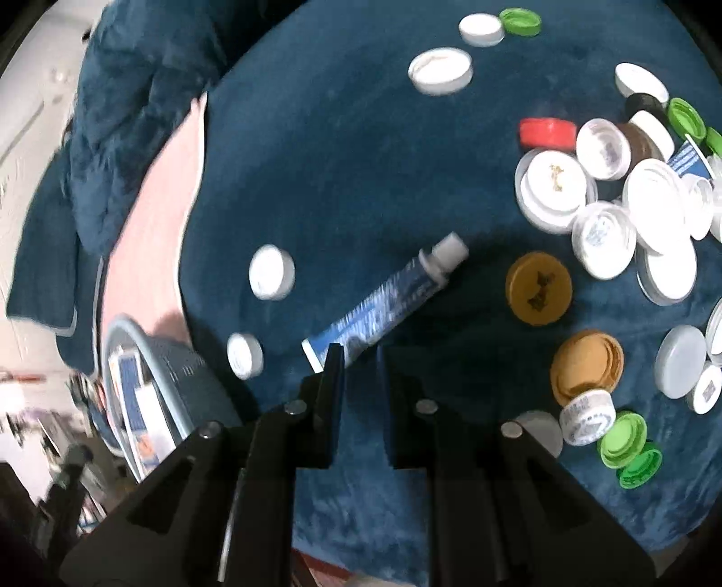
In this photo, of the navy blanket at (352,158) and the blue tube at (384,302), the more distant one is the navy blanket.
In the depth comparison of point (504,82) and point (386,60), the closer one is point (504,82).
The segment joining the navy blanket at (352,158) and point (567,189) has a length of 12 cm.
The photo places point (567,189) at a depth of 9 cm.
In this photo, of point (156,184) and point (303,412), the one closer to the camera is point (303,412).
